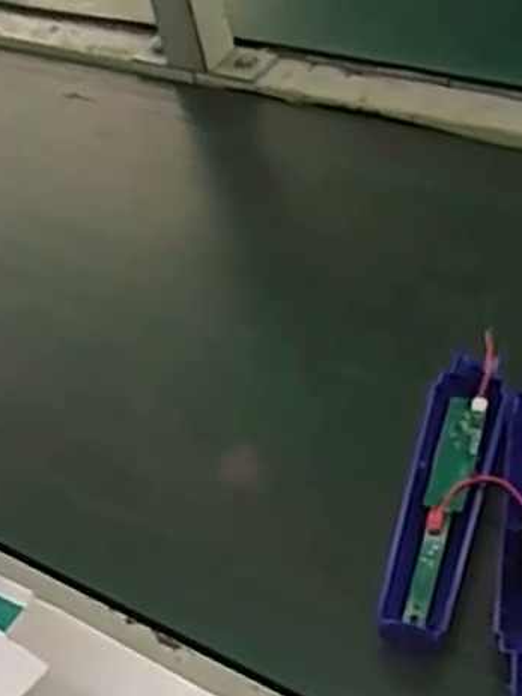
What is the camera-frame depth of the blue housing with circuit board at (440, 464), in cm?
49.5
